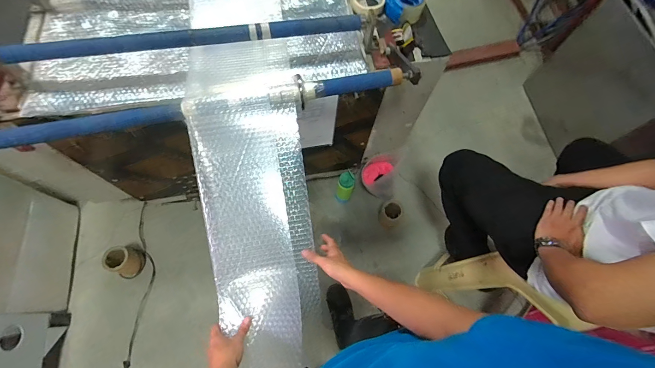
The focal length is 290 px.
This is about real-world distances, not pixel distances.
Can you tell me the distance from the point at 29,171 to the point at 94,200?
0.907 feet

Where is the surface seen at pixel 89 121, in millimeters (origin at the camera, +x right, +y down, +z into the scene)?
(-500, -131, 612)

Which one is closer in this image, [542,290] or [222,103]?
[222,103]

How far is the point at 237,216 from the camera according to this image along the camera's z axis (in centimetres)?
61.6

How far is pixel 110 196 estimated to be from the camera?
1325 mm

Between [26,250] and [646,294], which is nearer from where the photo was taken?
[646,294]

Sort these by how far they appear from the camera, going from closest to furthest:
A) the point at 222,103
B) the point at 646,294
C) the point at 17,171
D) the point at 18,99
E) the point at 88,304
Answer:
the point at 646,294
the point at 222,103
the point at 18,99
the point at 17,171
the point at 88,304

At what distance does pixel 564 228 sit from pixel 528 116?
47.06 inches

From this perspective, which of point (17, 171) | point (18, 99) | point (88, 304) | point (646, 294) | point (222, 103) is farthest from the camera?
point (88, 304)

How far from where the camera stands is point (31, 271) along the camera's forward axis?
42.75 inches

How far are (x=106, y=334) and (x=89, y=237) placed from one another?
41.6cm

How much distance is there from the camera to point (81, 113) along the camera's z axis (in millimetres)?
685

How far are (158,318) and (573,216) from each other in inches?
57.77

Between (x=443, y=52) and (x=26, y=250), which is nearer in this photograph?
(x=443, y=52)

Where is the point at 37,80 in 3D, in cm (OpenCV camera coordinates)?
(-70.3, -25.1, 70.6)

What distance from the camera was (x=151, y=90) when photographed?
28.52 inches

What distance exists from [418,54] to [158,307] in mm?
1369

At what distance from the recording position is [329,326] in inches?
46.51

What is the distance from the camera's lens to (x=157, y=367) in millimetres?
1164

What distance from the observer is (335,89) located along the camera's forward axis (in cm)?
64.3

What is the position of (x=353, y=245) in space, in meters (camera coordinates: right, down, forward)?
(0.121, 0.286, 1.355)

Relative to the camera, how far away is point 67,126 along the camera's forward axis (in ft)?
1.969

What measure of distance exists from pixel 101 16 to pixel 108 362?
1.226m
